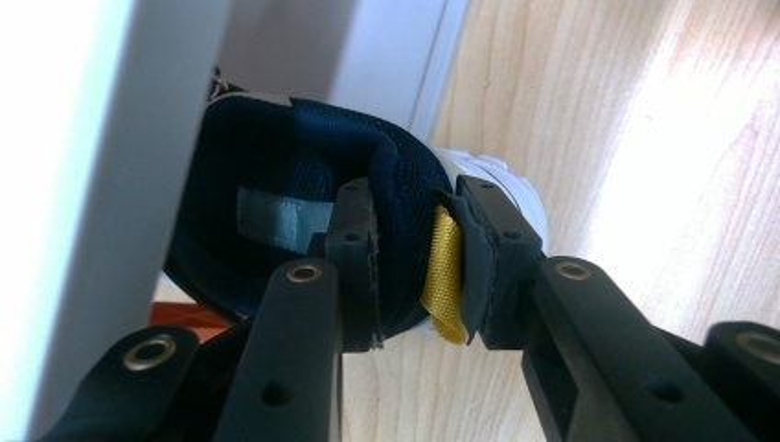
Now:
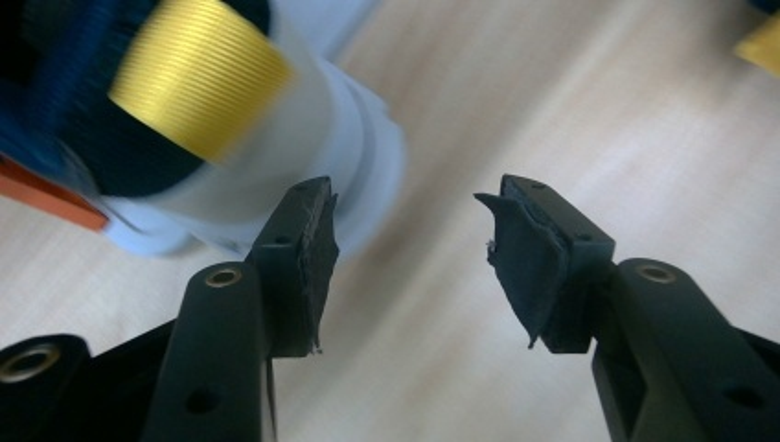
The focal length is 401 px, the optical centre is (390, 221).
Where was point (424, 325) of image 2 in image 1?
hidden
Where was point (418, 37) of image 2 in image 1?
[499, 80]
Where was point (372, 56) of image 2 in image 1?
[464, 112]
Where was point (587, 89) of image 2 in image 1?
[680, 65]
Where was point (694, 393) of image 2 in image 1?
on the gripper
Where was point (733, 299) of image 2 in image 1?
out of view
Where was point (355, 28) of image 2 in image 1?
[442, 95]
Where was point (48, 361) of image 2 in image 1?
on the gripper
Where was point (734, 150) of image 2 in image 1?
out of view
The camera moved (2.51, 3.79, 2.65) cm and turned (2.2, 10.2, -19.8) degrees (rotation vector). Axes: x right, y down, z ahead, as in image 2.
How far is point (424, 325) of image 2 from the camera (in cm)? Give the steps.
Same point in image 1: hidden, so can't triangulate
Depth ≈ 16.8 cm
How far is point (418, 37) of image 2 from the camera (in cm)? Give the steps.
Same point in image 1: (499, 80)
Lens distortion: small
Without the rotation = (499, 80) rotated by (-2.2, -10.2, 19.8) degrees = (462, 133)
Parallax in y = 133 − 37 = 96 px
Pixels from centre = 133 − 221 = -88 px
Depth = (focal length × move down − pixels from centre × move ahead) ÷ parallax = (401 × 3.79 − (-88) × 2.65) ÷ 96 = (1519.79 − (-233.2)) ÷ 96 = 1752.99 ÷ 96 = 18.3 cm
